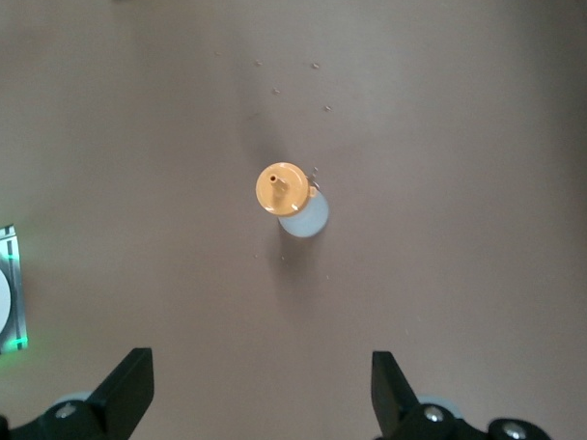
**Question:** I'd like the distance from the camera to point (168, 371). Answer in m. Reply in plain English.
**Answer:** The distance from the camera to point (168, 371) is 0.525m.

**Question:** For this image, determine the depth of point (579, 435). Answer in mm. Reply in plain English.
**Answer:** Measured from the camera, point (579, 435) is 437mm away.

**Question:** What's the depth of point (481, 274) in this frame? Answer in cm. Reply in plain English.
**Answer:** From where the picture was taken, point (481, 274) is about 47.6cm away.

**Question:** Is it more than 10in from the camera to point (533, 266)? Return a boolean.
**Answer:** true

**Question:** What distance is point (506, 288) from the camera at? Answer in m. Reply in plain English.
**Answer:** From the lens, point (506, 288) is about 0.469m away.

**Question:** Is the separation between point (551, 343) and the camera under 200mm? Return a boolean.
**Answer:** false

